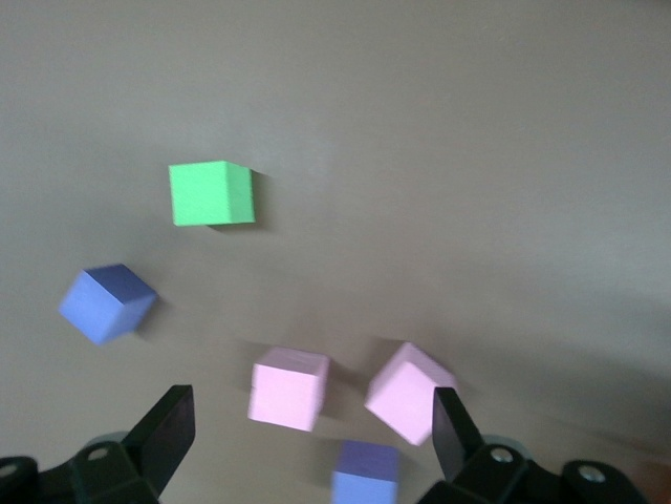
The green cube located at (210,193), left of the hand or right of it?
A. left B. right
A. left
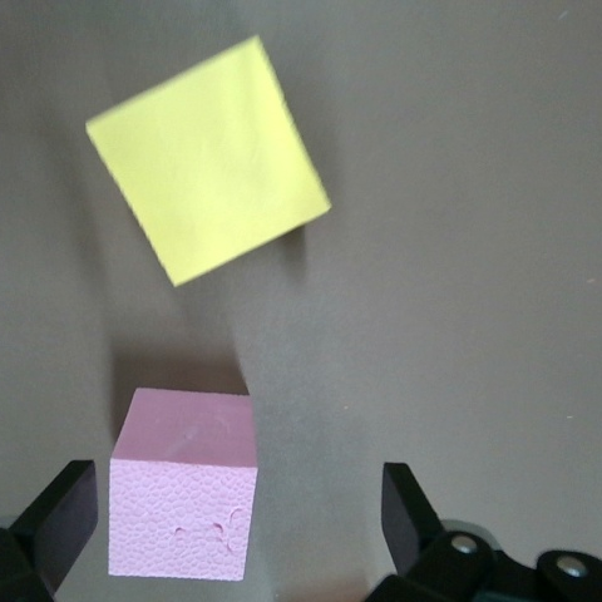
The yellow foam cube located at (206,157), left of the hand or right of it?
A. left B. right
A. left
